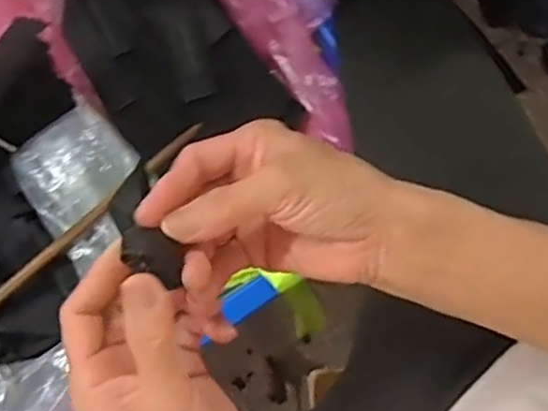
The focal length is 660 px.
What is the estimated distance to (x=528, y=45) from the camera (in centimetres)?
110.7

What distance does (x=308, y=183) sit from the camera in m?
0.30

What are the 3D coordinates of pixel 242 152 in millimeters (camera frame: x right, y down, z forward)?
(-17, -27, 326)

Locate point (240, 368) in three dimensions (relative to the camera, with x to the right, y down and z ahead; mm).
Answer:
(-55, 233, 971)

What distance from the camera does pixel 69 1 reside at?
26.06 inches

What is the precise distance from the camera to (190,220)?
0.989ft

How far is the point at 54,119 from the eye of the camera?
627mm

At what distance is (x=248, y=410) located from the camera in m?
0.97

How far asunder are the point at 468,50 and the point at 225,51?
9.17 inches

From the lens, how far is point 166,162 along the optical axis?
2.080ft

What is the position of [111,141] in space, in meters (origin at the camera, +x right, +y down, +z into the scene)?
(-0.166, -0.065, 0.640)

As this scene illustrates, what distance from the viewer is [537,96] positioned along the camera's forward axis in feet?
3.58

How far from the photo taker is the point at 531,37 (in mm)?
1113

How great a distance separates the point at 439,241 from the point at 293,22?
0.36 meters

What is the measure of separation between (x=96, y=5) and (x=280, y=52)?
0.652 feet
